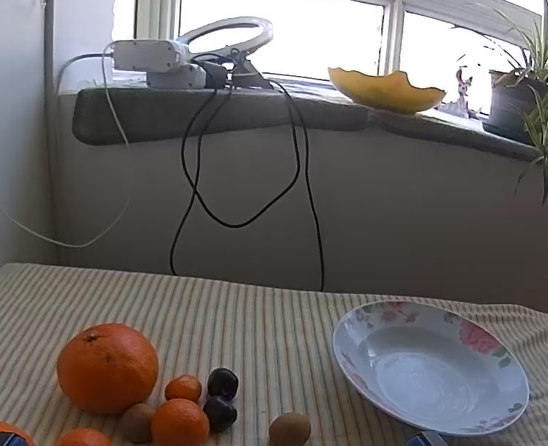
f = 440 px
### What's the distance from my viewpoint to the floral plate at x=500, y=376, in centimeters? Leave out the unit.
33.7

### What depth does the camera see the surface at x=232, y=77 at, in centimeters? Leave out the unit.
69.1

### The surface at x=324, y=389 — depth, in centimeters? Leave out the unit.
33.3

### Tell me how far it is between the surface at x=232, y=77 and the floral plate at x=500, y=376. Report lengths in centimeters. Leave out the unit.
57.3

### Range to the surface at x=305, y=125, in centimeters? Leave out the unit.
60.7

